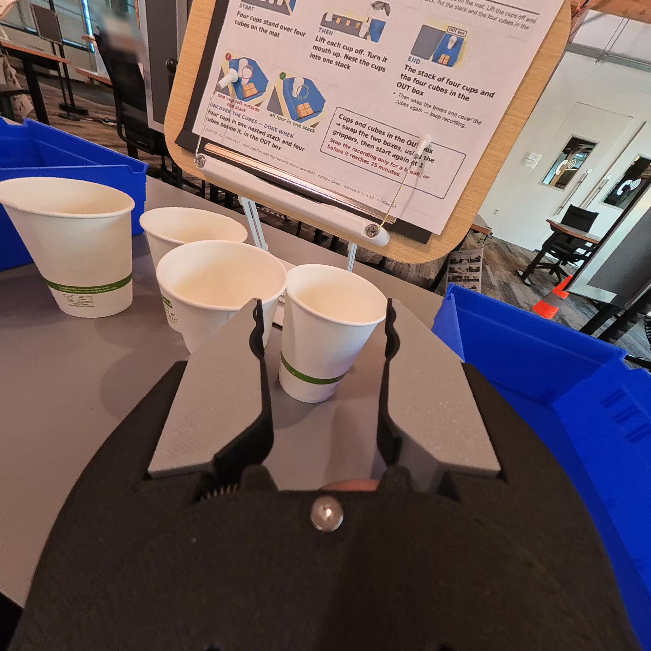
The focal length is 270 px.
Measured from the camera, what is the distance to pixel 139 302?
311mm

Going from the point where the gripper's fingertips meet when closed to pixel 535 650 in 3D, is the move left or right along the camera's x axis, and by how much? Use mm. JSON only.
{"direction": "right", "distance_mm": 28}

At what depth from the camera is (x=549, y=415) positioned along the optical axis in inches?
13.63

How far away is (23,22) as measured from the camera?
4.091m

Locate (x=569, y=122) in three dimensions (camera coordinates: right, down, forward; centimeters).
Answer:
(430.4, -357.9, 482.5)

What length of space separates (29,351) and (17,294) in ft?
0.299

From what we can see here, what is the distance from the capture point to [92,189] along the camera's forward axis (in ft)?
0.874

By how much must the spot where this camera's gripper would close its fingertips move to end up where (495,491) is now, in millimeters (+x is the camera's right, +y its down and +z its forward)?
(36, 49, -96)

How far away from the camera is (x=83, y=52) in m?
4.946

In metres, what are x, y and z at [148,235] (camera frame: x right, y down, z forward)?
(-0.148, -0.075, 0.228)

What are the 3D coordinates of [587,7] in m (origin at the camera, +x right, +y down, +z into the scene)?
(3.725, -4.526, 3.885)

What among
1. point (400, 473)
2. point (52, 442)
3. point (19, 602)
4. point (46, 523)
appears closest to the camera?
point (400, 473)

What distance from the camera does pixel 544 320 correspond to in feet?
1.072

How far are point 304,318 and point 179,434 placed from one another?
13.9 cm

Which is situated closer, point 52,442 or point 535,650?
point 535,650

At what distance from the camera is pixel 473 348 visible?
361 mm

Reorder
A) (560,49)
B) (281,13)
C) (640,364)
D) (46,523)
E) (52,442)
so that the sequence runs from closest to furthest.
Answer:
(46,523) < (52,442) < (560,49) < (281,13) < (640,364)

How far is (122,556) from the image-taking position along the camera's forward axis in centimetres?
4.7

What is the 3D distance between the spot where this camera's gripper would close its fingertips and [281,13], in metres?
0.298

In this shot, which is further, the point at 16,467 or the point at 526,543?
the point at 16,467

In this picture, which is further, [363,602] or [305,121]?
[305,121]

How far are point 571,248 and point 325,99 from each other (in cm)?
504.6

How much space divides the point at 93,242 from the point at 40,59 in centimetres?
464.4

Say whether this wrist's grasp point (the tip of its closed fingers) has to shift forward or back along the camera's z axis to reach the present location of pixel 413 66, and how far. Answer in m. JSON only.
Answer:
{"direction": "forward", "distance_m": 0.084}

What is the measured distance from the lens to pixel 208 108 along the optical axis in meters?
0.285

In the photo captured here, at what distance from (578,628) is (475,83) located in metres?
0.321

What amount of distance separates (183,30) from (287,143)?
2.165 ft
